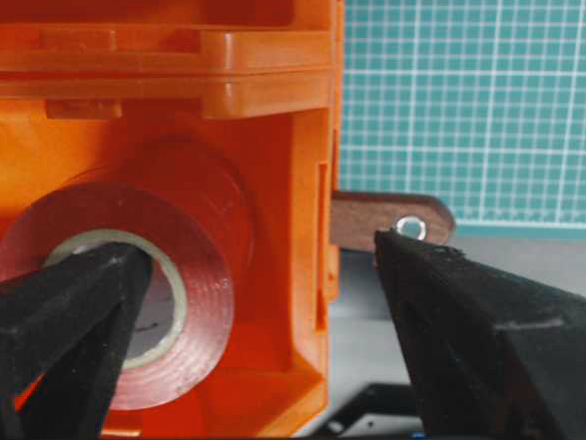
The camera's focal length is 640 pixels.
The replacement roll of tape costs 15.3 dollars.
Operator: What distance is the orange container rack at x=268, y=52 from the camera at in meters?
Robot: Estimated at 0.145 m.
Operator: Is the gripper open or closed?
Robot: The gripper is open, with a wide gap between its two dark fingers.
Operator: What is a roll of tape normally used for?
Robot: It is normally used for sticking things together or sealing packages.
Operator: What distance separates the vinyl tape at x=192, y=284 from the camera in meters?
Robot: It's 0.153 m away.
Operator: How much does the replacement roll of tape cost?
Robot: 15.3 dollars
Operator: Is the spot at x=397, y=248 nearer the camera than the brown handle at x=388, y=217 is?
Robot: Yes.
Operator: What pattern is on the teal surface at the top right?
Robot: A grid of white lines
